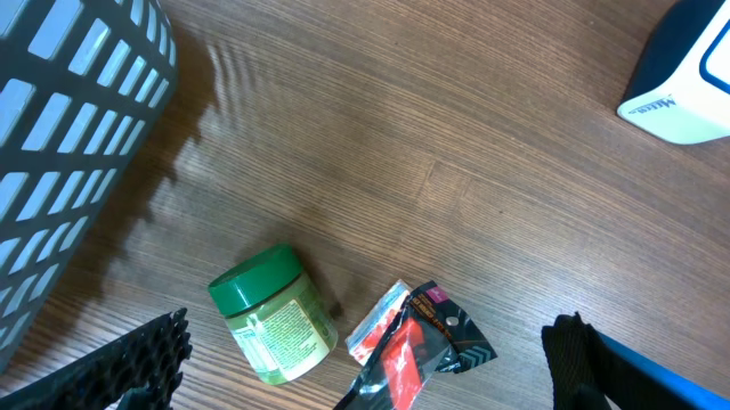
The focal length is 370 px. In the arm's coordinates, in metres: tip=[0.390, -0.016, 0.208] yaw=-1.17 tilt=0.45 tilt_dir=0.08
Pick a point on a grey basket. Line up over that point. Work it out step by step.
Grey basket: at (89, 72)
Where the gripper would land: (324, 236)
Error right in the image ≈ -0.107 m
Error up in the image ≈ 0.088 m
Image right, in the arm's axes = (cos(yaw), sin(yaw)) = (cos(-1.17), sin(-1.17)) = (0.390, -0.921)
Image up, in the arm's axes = (-sin(yaw), cos(yaw)) = (0.921, 0.390)
Move = error right · image right + error up · image up = -0.107 · (0.390, -0.921) + 0.088 · (0.921, 0.390) = (0.039, 0.133) m
New position = tip + move = (0.390, -0.016) + (0.039, 0.133) = (0.429, 0.117) m
Distance to move = √(0.039² + 0.133²) = 0.139 m
Lined up before the move (within 0.02 m)? 0.139 ≥ 0.02, so no
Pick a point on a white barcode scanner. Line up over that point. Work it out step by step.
White barcode scanner: at (675, 104)
Where the gripper would land: (324, 236)
Error right in the image ≈ 0.285 m
Error up in the image ≈ 0.114 m
Image right, in the arm's axes = (cos(yaw), sin(yaw)) = (cos(-1.17), sin(-1.17)) = (0.390, -0.921)
Image up, in the arm's axes = (-sin(yaw), cos(yaw)) = (0.921, 0.390)
Move = error right · image right + error up · image up = 0.285 · (0.390, -0.921) + 0.114 · (0.921, 0.390) = (0.216, -0.218) m
New position = tip + move = (0.390, -0.016) + (0.216, -0.218) = (0.606, -0.234) m
Distance to move = √(0.216² + (-0.218)²) = 0.307 m
Lined up before the move (within 0.02 m)? 0.307 ≥ 0.02, so no
